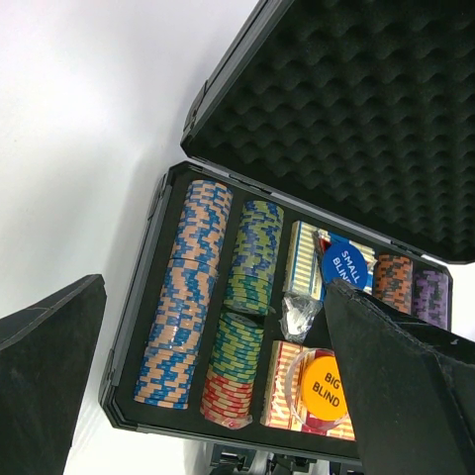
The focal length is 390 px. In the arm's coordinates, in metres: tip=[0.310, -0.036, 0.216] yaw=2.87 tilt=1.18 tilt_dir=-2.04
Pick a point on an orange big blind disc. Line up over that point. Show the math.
Orange big blind disc: at (322, 390)
Where the gripper would land: (126, 313)
Error right in the picture ≈ 0.151 m
Error up in the picture ≈ -0.058 m
Picture right, in the arm's axes = (cos(yaw), sin(yaw)) = (cos(2.87), sin(2.87)) = (-0.963, 0.268)
Picture up, in the arm's axes = (-sin(yaw), cos(yaw)) = (-0.268, -0.963)
Move = error right × picture right + error up × picture up = 0.151 × (-0.963, 0.268) + (-0.058) × (-0.268, -0.963) = (-0.130, 0.096) m
Target = tip + move = (0.310, -0.036) + (-0.130, 0.096) = (0.180, 0.060) m
Length of the move = √((-0.130)² + 0.096²) = 0.162 m
Already lined up (within 0.02 m)? 0.162 ≥ 0.02, so no
